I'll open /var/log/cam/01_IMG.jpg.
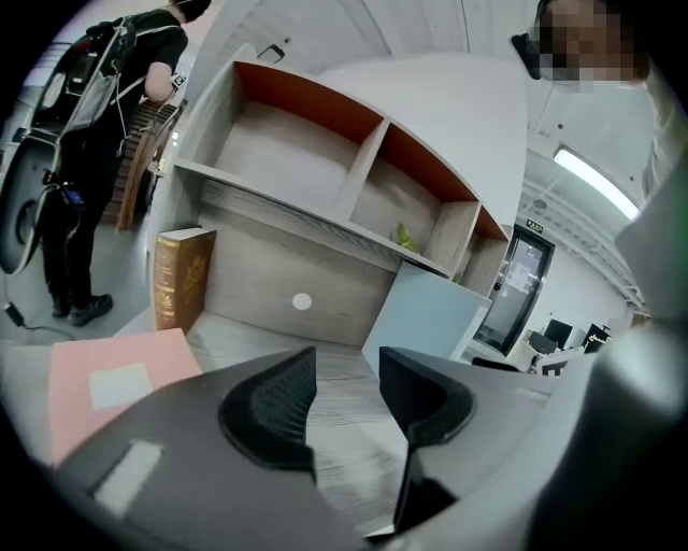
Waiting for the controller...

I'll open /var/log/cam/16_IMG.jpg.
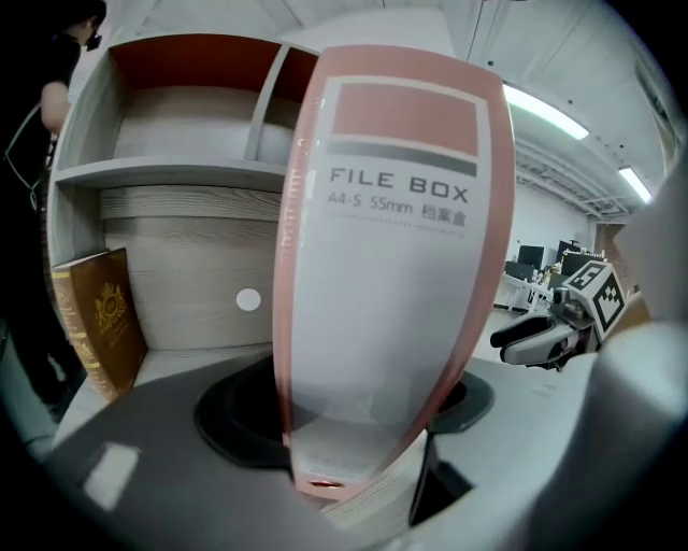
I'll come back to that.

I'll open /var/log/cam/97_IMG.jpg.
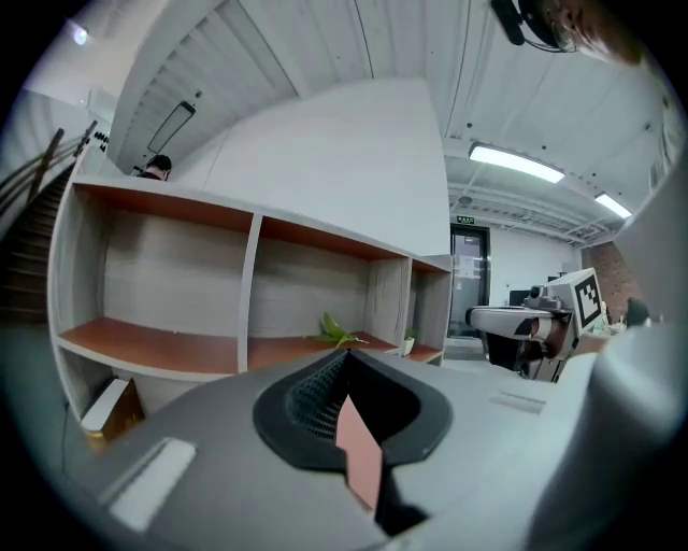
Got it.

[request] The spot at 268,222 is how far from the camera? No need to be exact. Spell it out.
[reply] two hundred two millimetres
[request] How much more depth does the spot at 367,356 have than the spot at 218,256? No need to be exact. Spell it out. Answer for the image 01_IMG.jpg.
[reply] one hundred forty-six millimetres
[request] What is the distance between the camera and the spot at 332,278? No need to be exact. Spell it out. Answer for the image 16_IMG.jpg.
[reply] sixty-three millimetres
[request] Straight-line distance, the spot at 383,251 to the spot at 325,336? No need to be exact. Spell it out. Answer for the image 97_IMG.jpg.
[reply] two hundred twenty-four millimetres
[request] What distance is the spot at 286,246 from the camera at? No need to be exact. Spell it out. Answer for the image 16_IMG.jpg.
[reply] sixty-four millimetres
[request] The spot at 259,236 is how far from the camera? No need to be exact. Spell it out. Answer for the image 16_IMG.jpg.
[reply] two hundred eighty-five millimetres
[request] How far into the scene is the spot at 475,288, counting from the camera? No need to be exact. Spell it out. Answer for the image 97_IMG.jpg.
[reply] two thousand nine hundred twenty-five millimetres
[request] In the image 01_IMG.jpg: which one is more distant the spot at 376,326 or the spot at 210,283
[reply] the spot at 376,326
